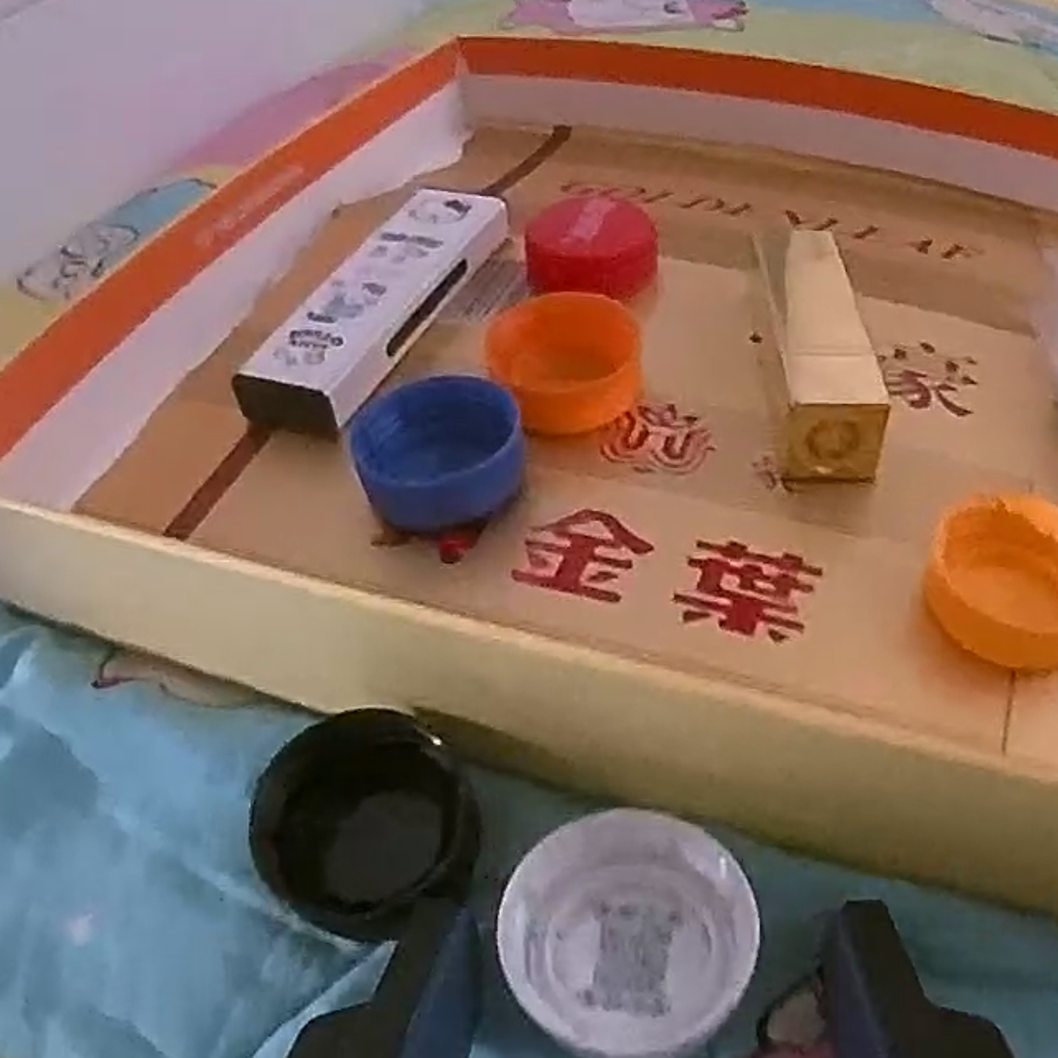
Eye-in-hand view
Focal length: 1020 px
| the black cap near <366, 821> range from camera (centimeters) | 13.5 |
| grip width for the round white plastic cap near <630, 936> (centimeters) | 3.1 |
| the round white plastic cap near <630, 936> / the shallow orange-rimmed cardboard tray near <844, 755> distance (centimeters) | 3.3 |
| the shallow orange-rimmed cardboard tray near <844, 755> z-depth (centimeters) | 11.4 |
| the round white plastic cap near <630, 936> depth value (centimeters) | 11.9 |
